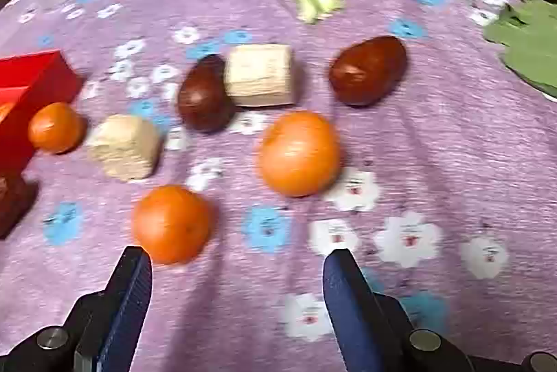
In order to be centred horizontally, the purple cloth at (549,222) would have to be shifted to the left.
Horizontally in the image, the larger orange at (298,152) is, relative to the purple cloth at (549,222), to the left.
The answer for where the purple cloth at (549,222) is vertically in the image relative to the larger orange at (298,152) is down.
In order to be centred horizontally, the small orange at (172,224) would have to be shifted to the right.
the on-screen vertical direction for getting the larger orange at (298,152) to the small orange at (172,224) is down
